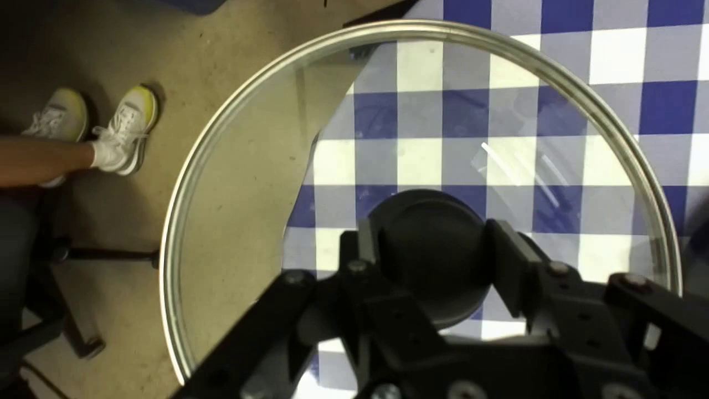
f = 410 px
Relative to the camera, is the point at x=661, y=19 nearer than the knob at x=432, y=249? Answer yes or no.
no

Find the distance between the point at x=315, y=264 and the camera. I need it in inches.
It's roughly 16.6 inches from the lens.

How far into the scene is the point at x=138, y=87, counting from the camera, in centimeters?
Approximately 115.3 centimeters.

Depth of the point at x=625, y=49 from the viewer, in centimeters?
That's 34.0 centimeters.

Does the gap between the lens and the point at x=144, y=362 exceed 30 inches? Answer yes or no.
yes

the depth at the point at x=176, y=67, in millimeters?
1158 millimeters, roughly.

